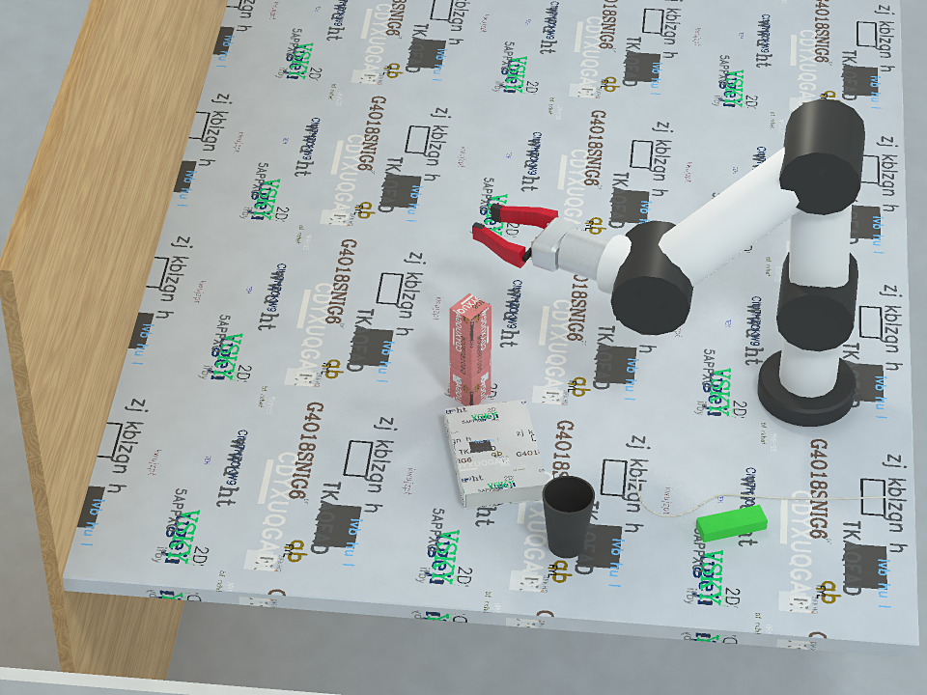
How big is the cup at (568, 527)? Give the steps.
Physical size ≈ 11.5 cm
Endpoints: (568, 476), (568, 558)
Apparent size = 558 - 476 = 82 px
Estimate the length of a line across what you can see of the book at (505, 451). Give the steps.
Physical size ≈ 12.3 cm
Endpoints: (454, 463), (536, 444)
Apparent size = √((536 - 454)² + (463 - 444)²) = 84 px
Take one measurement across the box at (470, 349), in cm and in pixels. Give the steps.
Physical size ≈ 5.9 cm
Endpoints: (450, 349), (491, 349)
Apparent size = 491 - 450 = 41 px
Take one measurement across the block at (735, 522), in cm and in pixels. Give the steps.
Physical size ≈ 9.9 cm
Endpoints: (698, 530), (765, 516)
Apparent size = √((765 - 698)² + (530 - 516)²) = 68 px
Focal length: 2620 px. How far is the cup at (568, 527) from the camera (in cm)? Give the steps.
Depth = focal length × physical size / apparent size = 2620 × 11.5 / 82 = 367.4 cm
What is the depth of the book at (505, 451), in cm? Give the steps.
Depth = focal length × physical size / apparent size = 2620 × 12.3 / 84 = 383.6 cm
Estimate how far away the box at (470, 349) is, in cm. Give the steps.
Depth = focal length × physical size / apparent size = 2620 × 5.9 / 41 = 377.0 cm
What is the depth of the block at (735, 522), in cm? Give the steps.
Depth = focal length × physical size / apparent size = 2620 × 9.9 / 68 = 381.4 cm
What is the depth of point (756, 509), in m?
3.707
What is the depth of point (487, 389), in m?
3.887
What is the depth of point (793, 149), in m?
3.552
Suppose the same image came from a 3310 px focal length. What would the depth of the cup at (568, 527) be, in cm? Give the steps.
Depth = focal length × physical size / apparent size = 3310 × 11.5 / 82 = 464.2 cm
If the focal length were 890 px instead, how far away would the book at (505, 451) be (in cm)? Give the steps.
Depth = focal length × physical size / apparent size = 890 × 12.3 / 84 = 130.3 cm
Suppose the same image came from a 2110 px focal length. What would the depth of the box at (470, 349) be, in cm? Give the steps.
Depth = focal length × physical size / apparent size = 2110 × 5.9 / 41 = 303.6 cm
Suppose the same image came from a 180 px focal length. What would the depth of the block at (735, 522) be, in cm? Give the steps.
Depth = focal length × physical size / apparent size = 180 × 9.9 / 68 = 26.2 cm
